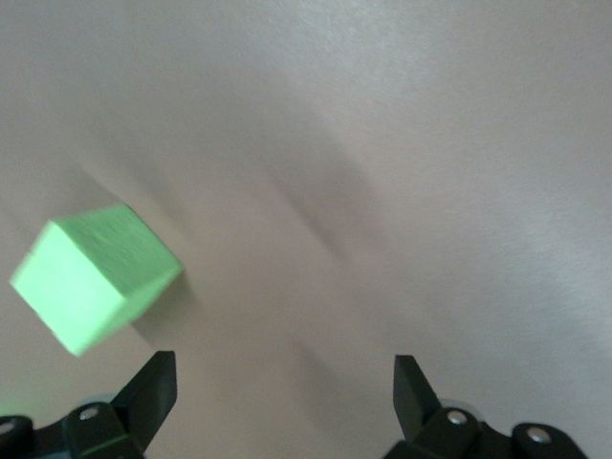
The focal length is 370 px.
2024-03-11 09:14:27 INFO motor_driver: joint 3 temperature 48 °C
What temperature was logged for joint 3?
48 °C
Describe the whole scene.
A light green block sits on a plain greyish surface, towards the left of the view. Two dark gripper fingers reach in from the bottom edge, and soft shadows fall across the surface.
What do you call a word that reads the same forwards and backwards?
A palindrome
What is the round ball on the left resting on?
It's a block, not a ball, on a plain greyish surface.
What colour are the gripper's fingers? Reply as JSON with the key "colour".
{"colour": "black"}
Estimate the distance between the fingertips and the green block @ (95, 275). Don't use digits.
Five inches.
